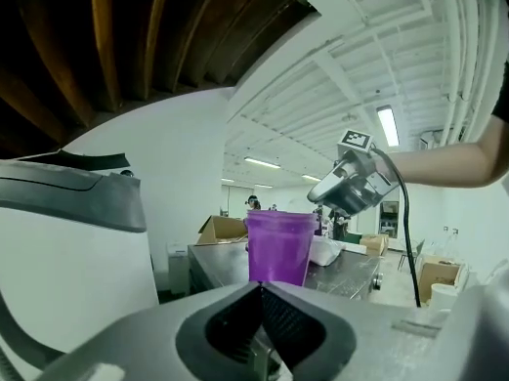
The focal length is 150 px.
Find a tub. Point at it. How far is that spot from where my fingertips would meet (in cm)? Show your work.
Where the fingertips would meet: pixel (268, 275), depth ~ 11.0 cm
Tub: pixel (279, 245), depth ~ 27.3 cm
Ahead = object depth - fingertip depth = 27.3 - 11.0 = 16.3 cm
Right of the fingertips ~ 3.4 cm
Down from the fingertips ~ 1.8 cm
Straight-line distance = sqrt(ahead**2 + right**2 + down**2) = sqrt(16.3**2 + 3.4**2 + 1.8**2) = 16.7 cm
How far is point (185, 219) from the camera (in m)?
1.421
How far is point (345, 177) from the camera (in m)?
0.252
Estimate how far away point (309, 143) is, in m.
3.189
